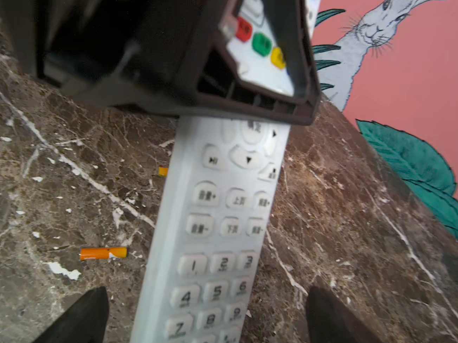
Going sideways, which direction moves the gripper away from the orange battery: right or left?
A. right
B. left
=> A. right
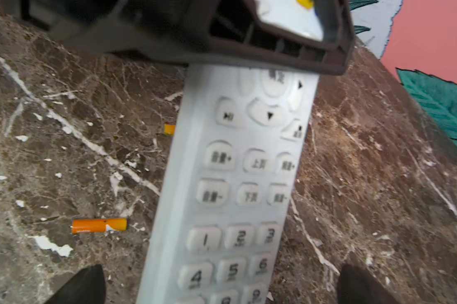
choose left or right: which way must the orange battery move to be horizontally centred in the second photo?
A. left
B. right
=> B. right
